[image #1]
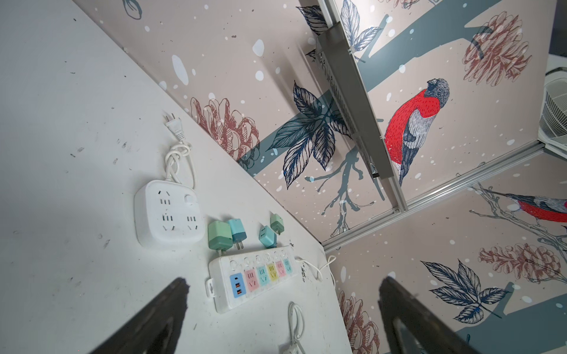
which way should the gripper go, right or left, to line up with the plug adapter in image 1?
Left
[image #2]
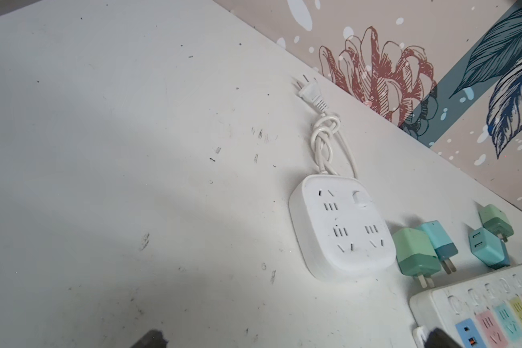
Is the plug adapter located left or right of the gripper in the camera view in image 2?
Right
